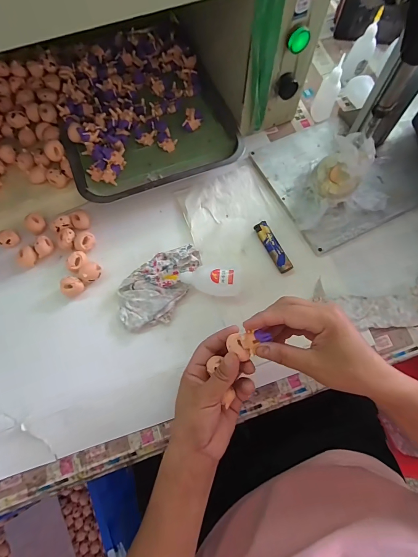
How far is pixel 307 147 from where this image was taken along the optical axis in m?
0.495

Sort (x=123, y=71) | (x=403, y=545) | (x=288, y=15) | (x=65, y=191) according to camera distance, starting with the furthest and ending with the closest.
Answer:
1. (x=123, y=71)
2. (x=65, y=191)
3. (x=288, y=15)
4. (x=403, y=545)

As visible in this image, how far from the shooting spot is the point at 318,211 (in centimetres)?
43.8

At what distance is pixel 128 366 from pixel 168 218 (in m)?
0.222

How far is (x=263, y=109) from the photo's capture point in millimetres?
466

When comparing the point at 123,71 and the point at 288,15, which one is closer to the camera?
the point at 288,15

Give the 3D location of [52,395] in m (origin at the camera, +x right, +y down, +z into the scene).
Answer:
(-0.190, 0.142, 0.368)

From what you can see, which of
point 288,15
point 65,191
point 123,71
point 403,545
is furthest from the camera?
point 123,71

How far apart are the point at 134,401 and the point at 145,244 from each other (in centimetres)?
21.9

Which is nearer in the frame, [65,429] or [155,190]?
[65,429]

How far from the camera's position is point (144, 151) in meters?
0.486

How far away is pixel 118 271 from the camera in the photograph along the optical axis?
43.6 cm

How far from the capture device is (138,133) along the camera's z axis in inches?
19.31

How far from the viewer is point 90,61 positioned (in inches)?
19.58

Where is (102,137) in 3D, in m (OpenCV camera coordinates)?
(-0.166, -0.218, 0.472)

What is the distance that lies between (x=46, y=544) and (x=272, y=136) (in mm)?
1057

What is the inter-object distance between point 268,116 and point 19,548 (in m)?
1.111

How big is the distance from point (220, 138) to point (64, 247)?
11.49 inches

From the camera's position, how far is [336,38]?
586 millimetres

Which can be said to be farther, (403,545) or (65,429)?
(65,429)

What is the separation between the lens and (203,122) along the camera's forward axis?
1.663 ft

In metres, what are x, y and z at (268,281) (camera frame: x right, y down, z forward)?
(0.083, 0.005, 0.425)

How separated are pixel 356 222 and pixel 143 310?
0.332 meters
